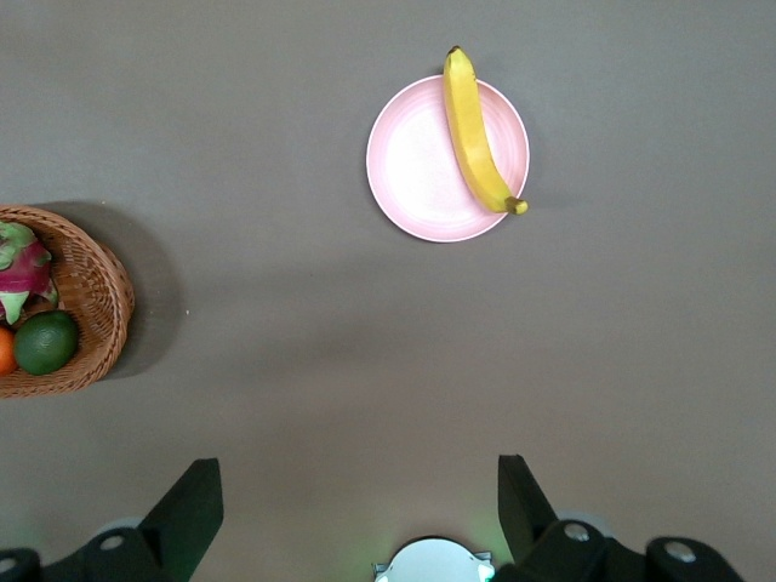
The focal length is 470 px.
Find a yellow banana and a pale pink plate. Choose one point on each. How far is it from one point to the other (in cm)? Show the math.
Yellow banana: at (483, 178), depth ≈ 54.6 cm
Pale pink plate: at (416, 181), depth ≈ 58.7 cm
Difference in the image plane ≈ 7.6 cm
Depth difference = 58.7 − 54.6 = 4.1 cm
Total distance = √(difference in the image plane² + depth difference²) = √(7.6² + 4.1²) = 8.6 cm
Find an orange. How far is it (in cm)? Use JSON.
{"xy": [6, 336], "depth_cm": 58.8}
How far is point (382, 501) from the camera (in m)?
0.702
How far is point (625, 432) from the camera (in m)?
0.661
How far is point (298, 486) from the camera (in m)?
0.701
